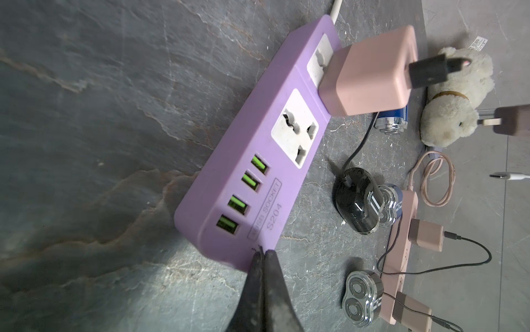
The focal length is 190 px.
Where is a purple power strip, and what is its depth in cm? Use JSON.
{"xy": [227, 233], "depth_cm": 8.4}
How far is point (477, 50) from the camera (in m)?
0.468
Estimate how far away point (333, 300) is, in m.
0.223
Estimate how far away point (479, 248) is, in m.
0.579
